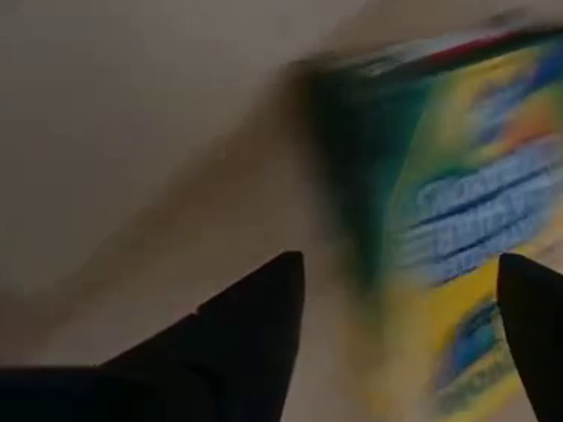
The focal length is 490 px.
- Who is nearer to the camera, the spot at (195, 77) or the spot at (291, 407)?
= spot at (195, 77)
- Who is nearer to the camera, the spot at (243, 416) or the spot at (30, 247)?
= spot at (243, 416)
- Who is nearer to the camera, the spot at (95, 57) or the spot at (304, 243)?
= spot at (95, 57)
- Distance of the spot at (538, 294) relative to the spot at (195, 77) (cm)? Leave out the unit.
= 7.7
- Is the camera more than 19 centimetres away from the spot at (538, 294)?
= no
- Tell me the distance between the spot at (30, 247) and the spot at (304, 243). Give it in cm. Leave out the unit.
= 5.6
